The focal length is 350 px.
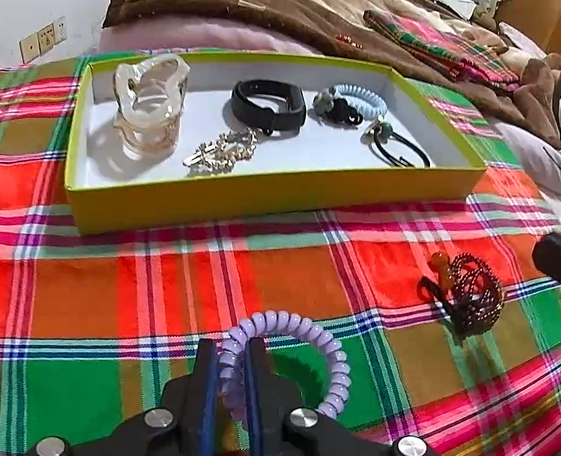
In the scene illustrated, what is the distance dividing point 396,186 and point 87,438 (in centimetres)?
21.3

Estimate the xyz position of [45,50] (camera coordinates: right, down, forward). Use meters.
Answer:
(-0.770, -0.638, 0.906)

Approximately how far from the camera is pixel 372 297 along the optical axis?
6.99 inches

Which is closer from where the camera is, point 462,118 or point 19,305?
point 19,305

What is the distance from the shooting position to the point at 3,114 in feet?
0.697

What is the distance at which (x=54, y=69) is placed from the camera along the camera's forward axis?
26.3cm

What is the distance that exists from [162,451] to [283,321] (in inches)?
3.12

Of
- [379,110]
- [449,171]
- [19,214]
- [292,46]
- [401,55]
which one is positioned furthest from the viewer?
[401,55]

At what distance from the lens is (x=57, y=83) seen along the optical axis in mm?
250

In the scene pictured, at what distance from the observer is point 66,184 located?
0.138 metres

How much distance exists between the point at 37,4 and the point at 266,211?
1195mm

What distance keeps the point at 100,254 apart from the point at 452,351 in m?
0.189

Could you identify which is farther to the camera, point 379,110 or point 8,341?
point 379,110

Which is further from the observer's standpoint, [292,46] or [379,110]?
[292,46]

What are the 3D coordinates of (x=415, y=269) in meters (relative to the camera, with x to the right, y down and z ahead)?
(0.080, 0.023, 0.197)

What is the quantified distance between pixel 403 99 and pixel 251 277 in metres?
0.246

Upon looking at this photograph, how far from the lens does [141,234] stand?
16.9cm

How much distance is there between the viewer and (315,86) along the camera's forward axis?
1.011 feet

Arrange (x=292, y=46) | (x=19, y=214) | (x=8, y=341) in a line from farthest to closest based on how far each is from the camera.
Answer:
(x=292, y=46) → (x=19, y=214) → (x=8, y=341)

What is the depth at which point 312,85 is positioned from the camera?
0.307 m

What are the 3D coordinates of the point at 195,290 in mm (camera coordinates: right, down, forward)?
(-39, 29, 159)

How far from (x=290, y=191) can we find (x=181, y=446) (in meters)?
0.141

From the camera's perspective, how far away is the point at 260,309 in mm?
160
